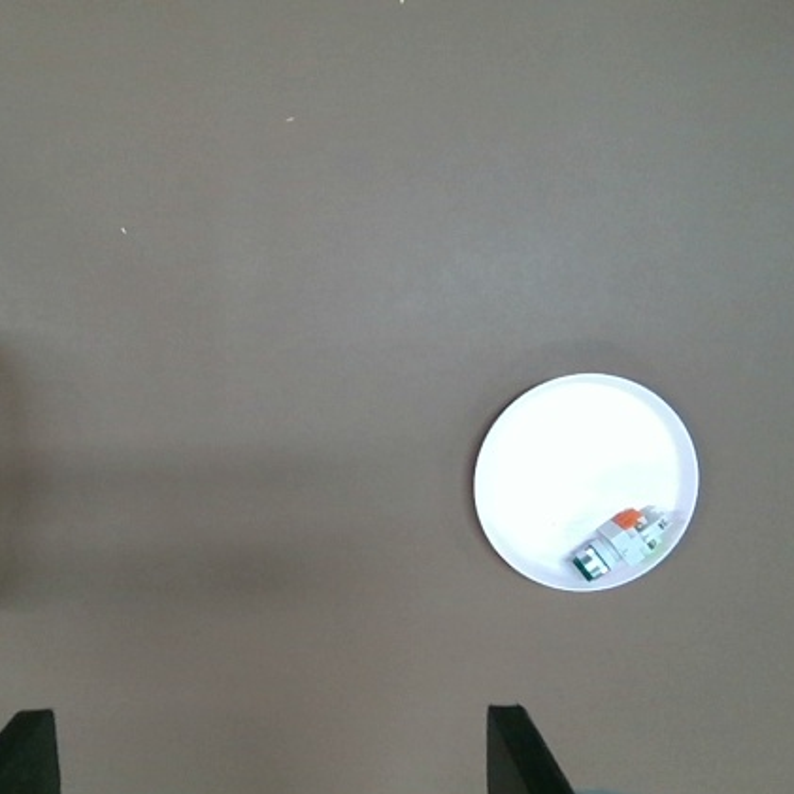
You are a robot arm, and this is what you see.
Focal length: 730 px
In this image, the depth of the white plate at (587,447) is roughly 61.5 centimetres.
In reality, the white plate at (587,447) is 18.2 centimetres wide.
